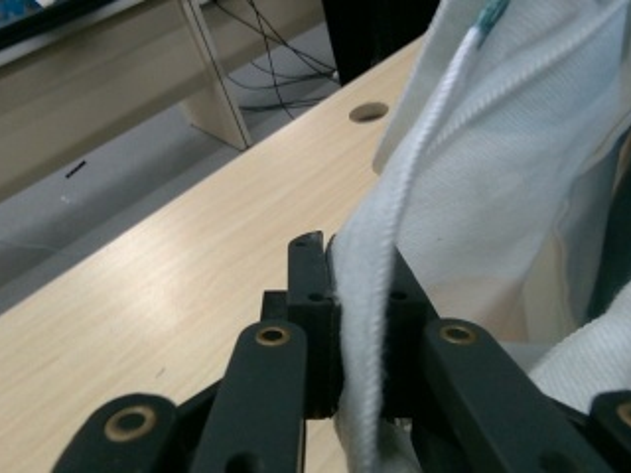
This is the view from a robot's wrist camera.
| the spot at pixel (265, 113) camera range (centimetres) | 214 |
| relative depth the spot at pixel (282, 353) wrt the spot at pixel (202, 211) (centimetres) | -40 |
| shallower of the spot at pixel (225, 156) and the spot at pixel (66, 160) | spot at pixel (66, 160) |
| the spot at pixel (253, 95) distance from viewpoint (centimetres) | 227 |
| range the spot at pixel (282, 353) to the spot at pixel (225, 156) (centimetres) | 201 |
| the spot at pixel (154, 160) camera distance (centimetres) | 212 |
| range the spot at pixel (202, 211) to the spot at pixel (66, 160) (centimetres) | 129 |
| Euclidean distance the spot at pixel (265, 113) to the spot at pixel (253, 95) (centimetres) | 20 |
